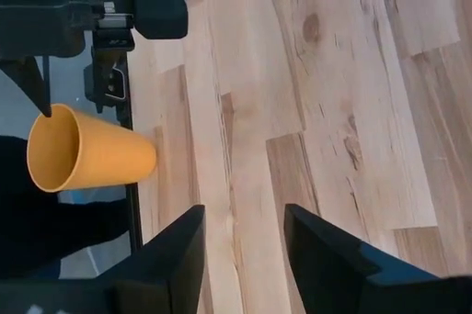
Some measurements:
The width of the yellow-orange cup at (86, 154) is 0.072 metres.
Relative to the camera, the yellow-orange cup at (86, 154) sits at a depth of 0.275 metres.
